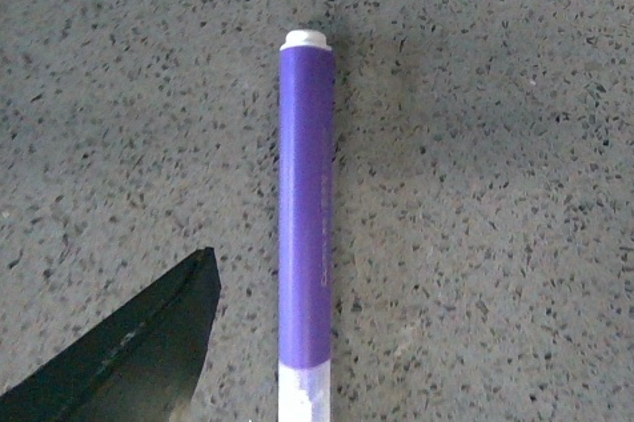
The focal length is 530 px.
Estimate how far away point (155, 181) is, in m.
0.162
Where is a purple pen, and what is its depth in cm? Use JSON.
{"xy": [307, 207], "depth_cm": 15.1}
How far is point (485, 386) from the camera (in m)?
0.162
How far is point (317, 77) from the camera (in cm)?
15.3
